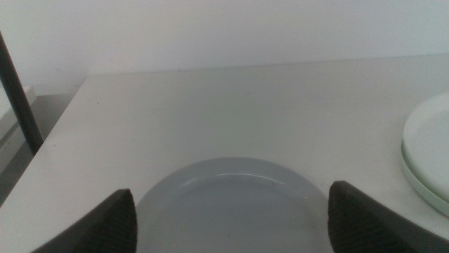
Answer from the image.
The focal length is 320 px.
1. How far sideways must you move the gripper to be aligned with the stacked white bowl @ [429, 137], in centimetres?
25 cm right
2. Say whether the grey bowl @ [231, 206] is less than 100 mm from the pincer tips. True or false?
false
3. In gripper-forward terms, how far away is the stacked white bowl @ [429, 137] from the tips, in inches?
10 in
